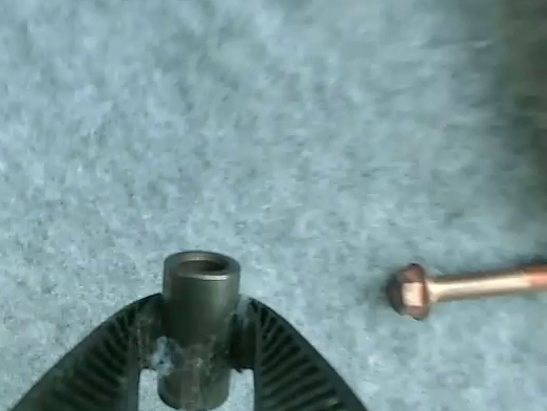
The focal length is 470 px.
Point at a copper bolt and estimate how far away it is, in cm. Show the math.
Position in the image: (415, 291)
Edges: (388, 291), (515, 293)
Apparent size = sqrt((515 - 388)**2 + (293 - 291)**2) = 127 px
Actual size ~ 4.5 cm
Distance = focal length * actual size / apparent size = 470 * 4.5 / 127 = 16.7 cm
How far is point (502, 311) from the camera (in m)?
0.180
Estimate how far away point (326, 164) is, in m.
0.171
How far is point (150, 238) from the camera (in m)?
0.175
